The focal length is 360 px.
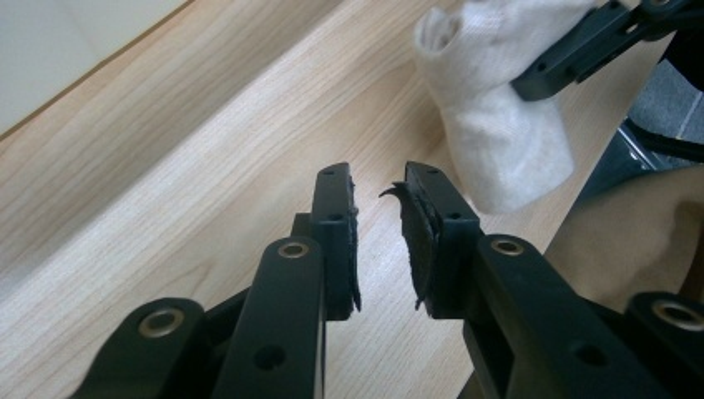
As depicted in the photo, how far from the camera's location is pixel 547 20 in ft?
0.382

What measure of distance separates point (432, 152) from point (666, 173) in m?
0.192

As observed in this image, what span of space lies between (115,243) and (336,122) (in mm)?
106

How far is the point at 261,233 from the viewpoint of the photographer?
0.507ft

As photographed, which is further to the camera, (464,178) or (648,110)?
(648,110)

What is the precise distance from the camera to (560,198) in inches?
8.01

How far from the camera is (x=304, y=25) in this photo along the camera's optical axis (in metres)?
0.177

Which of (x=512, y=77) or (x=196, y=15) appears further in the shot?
(x=196, y=15)

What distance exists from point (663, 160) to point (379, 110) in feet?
4.254

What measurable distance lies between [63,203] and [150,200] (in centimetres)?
3.0

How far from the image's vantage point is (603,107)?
22.6 centimetres

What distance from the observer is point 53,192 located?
5.33 inches

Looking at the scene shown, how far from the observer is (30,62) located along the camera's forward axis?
0.116 m

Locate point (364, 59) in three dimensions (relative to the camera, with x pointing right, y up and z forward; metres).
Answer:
(0.006, 0.072, 0.183)

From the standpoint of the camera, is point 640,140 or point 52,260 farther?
point 640,140

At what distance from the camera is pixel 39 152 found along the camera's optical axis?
0.136 metres

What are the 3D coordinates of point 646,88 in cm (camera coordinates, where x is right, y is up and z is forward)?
(90.6, 34.1, 110.0)

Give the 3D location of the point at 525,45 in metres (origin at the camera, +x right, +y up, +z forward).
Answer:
(0.059, 0.052, 0.121)

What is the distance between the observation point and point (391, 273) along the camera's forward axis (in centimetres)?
16.8

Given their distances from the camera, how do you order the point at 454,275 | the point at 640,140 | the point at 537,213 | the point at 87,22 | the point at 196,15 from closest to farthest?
the point at 454,275 → the point at 87,22 → the point at 196,15 → the point at 537,213 → the point at 640,140

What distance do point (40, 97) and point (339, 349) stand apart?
0.151 meters

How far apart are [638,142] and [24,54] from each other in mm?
1338

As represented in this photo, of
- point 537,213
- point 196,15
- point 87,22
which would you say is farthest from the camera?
point 537,213
